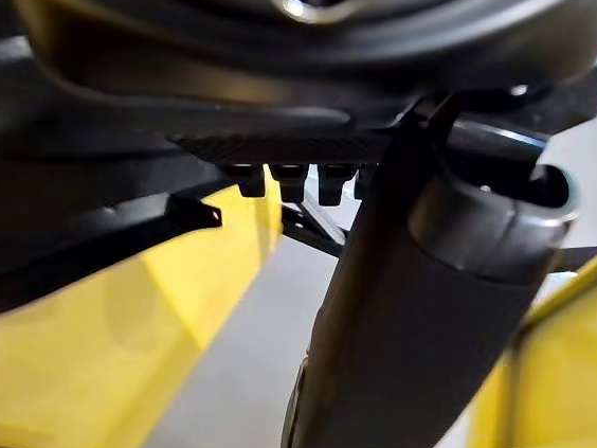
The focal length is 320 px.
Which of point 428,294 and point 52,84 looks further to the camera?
point 52,84

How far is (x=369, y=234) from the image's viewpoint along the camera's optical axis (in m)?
0.065

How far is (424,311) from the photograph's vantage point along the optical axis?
0.061 meters

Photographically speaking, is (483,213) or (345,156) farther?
(345,156)

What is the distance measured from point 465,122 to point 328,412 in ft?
0.244

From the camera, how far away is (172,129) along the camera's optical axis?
0.065 meters

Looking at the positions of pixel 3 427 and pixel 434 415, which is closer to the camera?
pixel 434 415

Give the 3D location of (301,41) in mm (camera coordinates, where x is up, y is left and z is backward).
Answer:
(26, 0, -45)

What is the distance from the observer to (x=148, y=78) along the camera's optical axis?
5.2 centimetres

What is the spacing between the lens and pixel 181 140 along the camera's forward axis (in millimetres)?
80

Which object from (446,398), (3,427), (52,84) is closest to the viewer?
(446,398)

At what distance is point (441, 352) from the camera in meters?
0.066

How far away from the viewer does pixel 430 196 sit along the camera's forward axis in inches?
2.14

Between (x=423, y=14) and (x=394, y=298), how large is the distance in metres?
0.047

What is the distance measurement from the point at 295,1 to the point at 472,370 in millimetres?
76

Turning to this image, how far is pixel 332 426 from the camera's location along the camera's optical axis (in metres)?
0.083

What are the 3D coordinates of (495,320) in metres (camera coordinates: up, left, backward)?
(-0.019, -0.038, -0.060)

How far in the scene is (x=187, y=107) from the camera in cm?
5.6

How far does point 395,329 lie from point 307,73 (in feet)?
0.166

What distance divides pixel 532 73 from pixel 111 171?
17.5cm

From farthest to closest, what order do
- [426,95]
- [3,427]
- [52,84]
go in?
[3,427] → [52,84] → [426,95]

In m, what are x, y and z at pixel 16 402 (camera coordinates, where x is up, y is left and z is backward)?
(-0.111, 0.175, -0.203)
